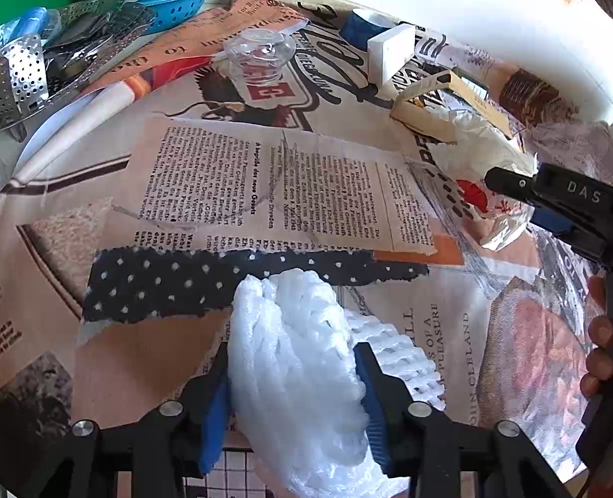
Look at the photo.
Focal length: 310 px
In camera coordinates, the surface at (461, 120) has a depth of 19 centimeters.
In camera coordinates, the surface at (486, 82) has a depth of 35 centimeters.
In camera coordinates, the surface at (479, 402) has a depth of 14 centimeters.
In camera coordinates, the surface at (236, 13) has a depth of 29 centimeters.
